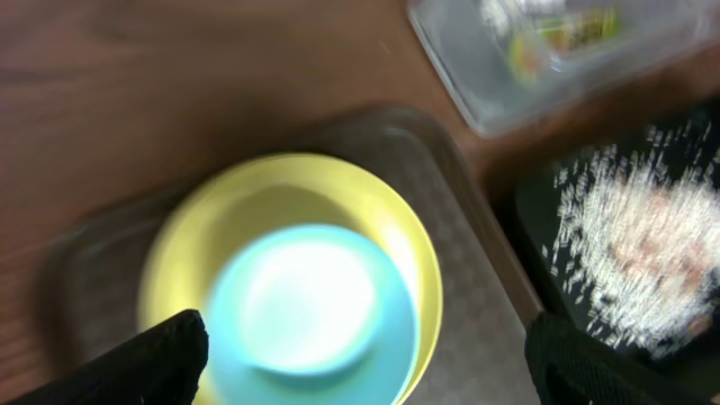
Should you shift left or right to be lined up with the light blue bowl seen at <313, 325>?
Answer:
Going by the photo, left.
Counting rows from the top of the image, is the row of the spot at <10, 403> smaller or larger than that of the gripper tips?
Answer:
The row number is larger for the spot at <10, 403>.
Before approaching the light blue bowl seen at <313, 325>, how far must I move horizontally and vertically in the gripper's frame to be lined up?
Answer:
Move 3.3 centimeters left and 10.8 centimeters down.
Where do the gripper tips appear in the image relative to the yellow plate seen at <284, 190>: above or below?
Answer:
The gripper tips appear below the yellow plate seen at <284, 190> in the image.
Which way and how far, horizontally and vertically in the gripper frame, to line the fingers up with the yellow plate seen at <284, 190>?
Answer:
It's 5.5 centimeters left and 3.3 centimeters down.
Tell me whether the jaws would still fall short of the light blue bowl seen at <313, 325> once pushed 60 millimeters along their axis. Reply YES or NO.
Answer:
YES
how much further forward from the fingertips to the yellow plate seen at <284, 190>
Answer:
16.4 centimeters ahead.
